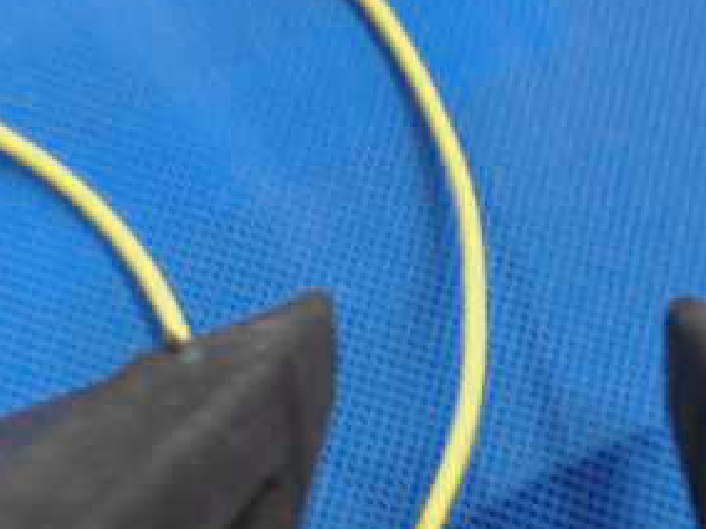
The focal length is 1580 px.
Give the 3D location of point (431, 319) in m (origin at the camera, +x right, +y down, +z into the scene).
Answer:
(0.007, 0.005, 0.147)

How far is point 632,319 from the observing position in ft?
0.478

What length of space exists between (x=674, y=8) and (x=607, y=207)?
0.025 meters

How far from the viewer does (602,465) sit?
0.463ft

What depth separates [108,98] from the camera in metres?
0.158

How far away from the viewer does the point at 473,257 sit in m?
0.146

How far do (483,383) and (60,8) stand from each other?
0.193 ft

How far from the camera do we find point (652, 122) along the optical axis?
154 mm

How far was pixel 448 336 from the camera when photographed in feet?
0.479

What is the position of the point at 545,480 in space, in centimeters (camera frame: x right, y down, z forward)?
(1.7, 1.9, 14.0)

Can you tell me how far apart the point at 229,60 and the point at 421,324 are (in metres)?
0.034

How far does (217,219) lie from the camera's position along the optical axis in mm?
152

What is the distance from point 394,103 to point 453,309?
0.075 ft

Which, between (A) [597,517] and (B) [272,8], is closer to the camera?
(A) [597,517]

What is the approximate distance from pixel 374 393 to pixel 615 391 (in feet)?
0.074

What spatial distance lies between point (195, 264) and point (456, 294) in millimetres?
25

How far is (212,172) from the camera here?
15.4 cm

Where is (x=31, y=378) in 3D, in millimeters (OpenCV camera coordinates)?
(-30, 11, 151)

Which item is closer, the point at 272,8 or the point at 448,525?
the point at 448,525

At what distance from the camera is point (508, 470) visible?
0.140 metres
